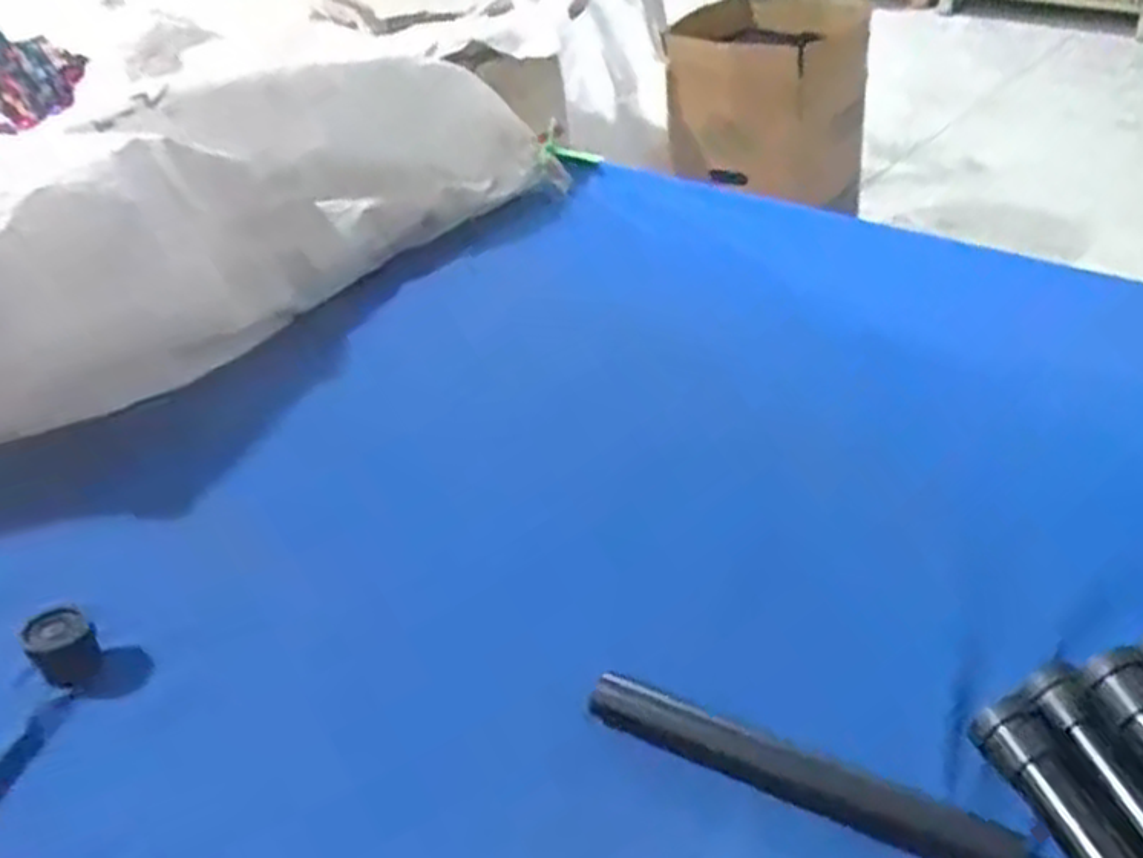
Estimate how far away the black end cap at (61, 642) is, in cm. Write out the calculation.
Endpoints: (38, 614), (90, 680)
Real size ≈ 4.6 cm
Apparent size = √((90 − 38)² + (680 − 614)²) = 84 px
Focal length ≈ 1040 px
Depth = focal length × real size ÷ apparent size = 1040 × 4.6 ÷ 84 = 57.0 cm
